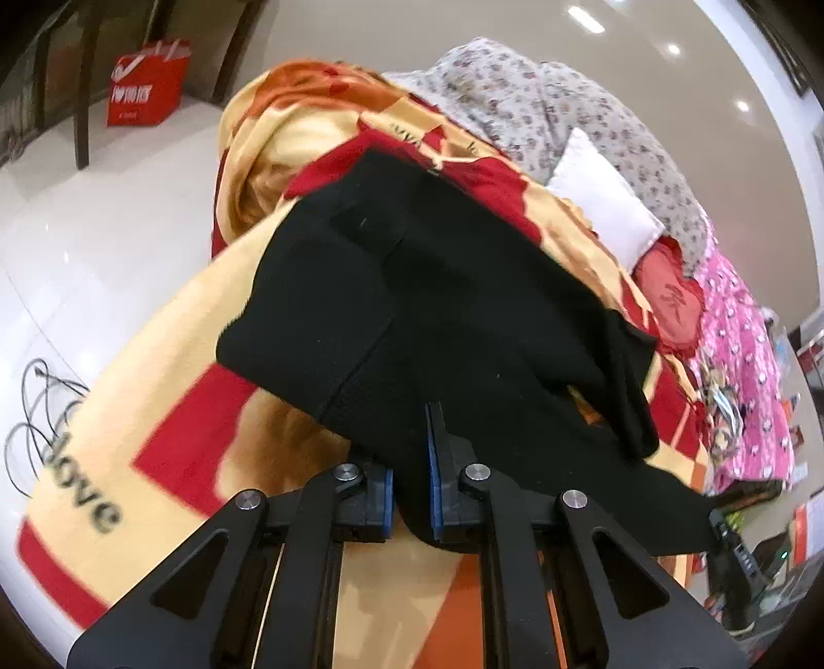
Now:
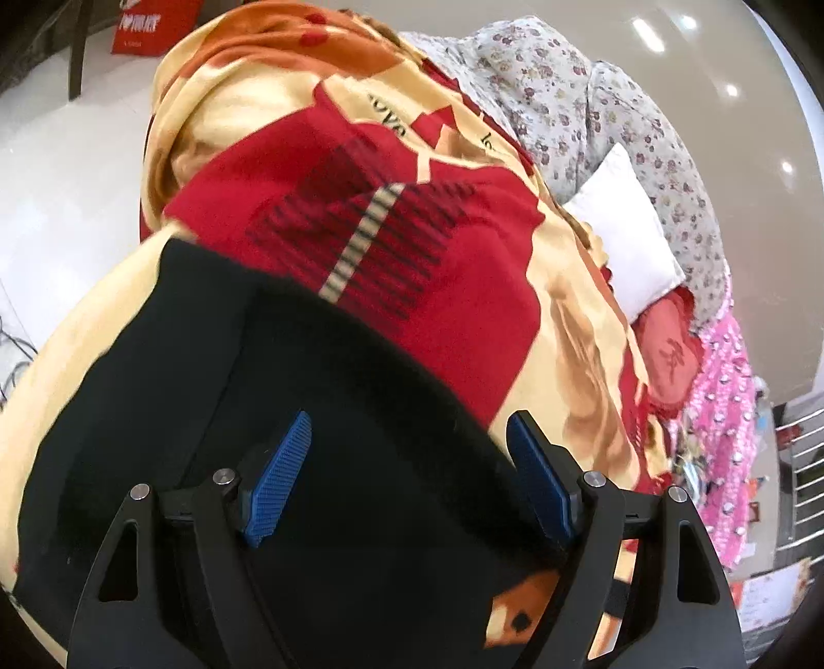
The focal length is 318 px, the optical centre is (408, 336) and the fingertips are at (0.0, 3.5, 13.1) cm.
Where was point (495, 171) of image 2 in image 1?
[487, 160]
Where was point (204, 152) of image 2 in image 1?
[281, 171]
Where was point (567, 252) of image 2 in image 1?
[552, 207]
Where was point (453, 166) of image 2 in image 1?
[458, 163]
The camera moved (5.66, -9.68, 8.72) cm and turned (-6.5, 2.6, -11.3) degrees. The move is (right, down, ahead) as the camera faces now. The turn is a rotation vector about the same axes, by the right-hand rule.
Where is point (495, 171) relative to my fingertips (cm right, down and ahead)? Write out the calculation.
In image 1: (487, 160)
Lens distortion: too large to triangulate
Estimated depth ≈ 23.8 cm
Right of the camera ≈ 7.4 cm
Down from the camera ≈ -14.1 cm
From the fingertips = (right, down, depth) - fingertips = (7.4, -14.1, 23.8) - (0.0, 3.5, 13.1) = (7.4, -17.6, 10.7) cm
Between the fingers? no
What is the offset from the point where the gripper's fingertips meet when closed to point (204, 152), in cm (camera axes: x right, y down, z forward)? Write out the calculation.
In image 1: (281, 171)
Lens distortion: too large to triangulate
Estimated depth ≈ 19.6 cm
Right of the camera ≈ -17.4 cm
Down from the camera ≈ -15.7 cm
From the fingertips = (right, down, depth) - fingertips = (-17.4, -15.7, 19.6) - (0.0, 3.5, 13.1) = (-17.4, -19.2, 6.5) cm
Between the fingers? no
